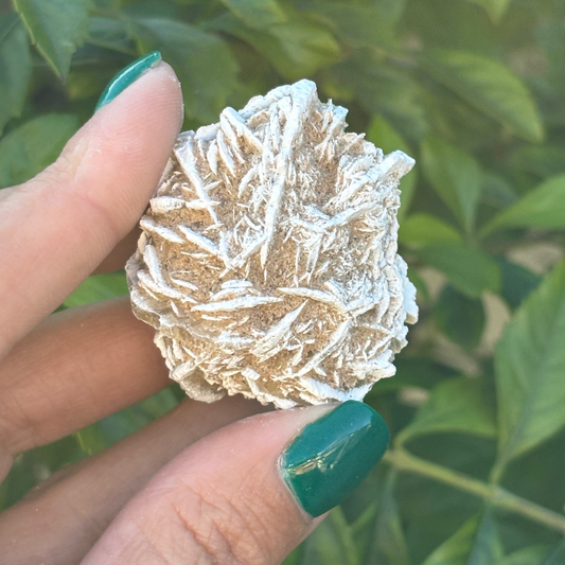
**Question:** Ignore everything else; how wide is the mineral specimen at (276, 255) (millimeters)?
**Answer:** Approximately 44 millimeters.

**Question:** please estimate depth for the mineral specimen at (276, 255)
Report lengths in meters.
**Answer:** Roughly 0.158 meters.

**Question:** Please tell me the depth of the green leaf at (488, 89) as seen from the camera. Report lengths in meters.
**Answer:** Around 0.218 meters.

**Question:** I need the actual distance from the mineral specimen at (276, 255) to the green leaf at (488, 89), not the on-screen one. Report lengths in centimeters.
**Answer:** My estimate is 8.6 centimeters.

